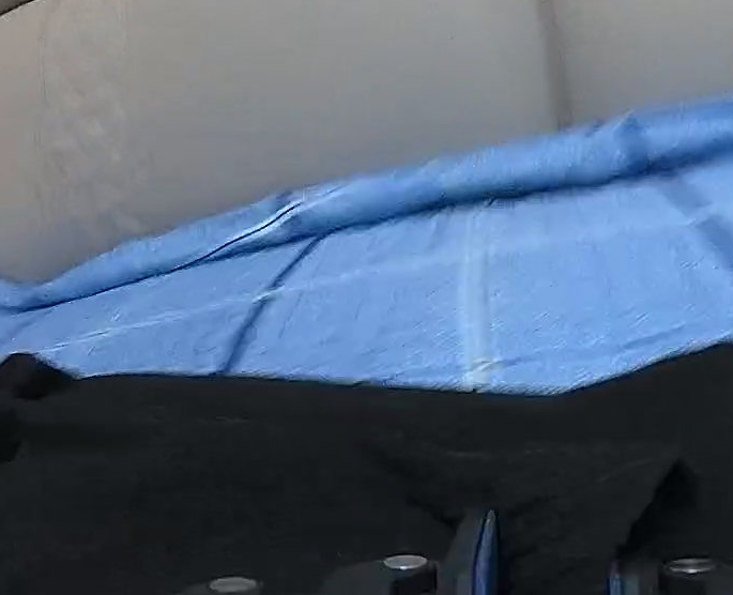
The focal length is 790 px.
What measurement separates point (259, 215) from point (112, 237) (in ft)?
0.441

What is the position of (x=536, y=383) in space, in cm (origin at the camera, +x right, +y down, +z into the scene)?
(5.3, 2.7, 24.6)

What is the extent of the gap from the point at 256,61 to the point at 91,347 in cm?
22.7

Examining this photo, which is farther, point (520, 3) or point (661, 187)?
point (520, 3)

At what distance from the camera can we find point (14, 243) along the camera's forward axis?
1.907 feet

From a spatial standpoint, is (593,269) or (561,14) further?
(561,14)

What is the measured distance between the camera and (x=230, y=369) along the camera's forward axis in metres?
0.317

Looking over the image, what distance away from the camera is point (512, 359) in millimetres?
263

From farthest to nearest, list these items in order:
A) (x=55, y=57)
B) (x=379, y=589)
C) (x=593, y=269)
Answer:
(x=55, y=57), (x=593, y=269), (x=379, y=589)

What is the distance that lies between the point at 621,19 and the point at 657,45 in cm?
2.9

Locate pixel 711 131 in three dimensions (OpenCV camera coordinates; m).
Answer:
(0.193, -0.098, 0.421)

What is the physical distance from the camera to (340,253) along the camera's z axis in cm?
41.1

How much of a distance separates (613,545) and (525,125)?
0.398 m

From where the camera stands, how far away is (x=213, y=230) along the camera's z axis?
50.0cm

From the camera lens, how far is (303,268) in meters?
0.408

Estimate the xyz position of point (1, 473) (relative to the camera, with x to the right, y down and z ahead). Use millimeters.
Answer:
(-118, 52, 230)

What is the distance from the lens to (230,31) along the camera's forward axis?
20.31 inches

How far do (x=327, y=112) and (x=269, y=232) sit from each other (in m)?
0.090

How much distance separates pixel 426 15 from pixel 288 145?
0.397 feet

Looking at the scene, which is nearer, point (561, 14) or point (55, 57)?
point (561, 14)

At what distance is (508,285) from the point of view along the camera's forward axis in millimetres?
316

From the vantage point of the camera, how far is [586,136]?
449 mm

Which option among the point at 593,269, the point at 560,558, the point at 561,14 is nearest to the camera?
the point at 560,558
